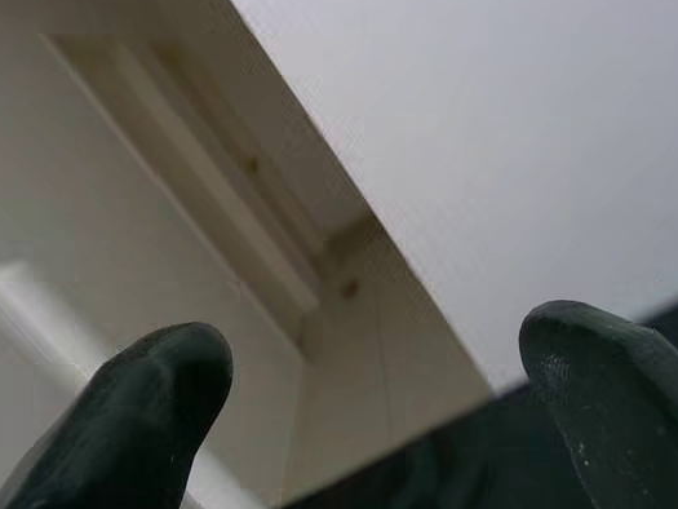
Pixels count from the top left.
<question>Any idea how far the spot at pixel (602, 371) is from the spot at pixel (677, 83), in mm?</question>
<answer>516mm</answer>
<question>The spot at pixel (602, 371) and the spot at pixel (493, 274): which of them is farther from the lens?</question>
<answer>the spot at pixel (493, 274)</answer>
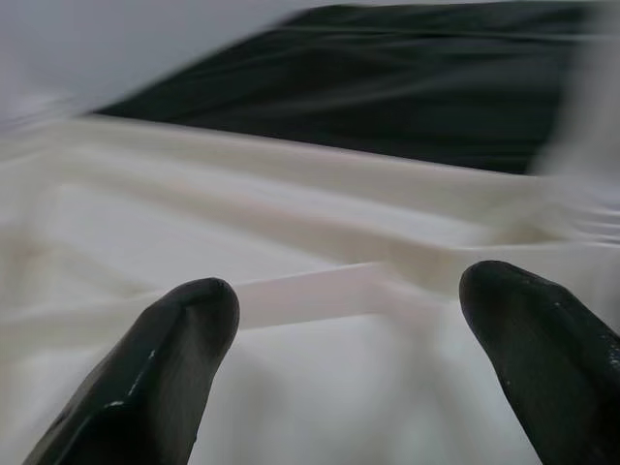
<question>Any idea how far the spot at pixel (359, 357) is from the spot at pixel (524, 368), in mm?</question>
<answer>80mm</answer>
<question>The spot at pixel (467, 320) and the spot at pixel (42, 232): which of them is farther from the lens?</question>
<answer>the spot at pixel (42, 232)</answer>
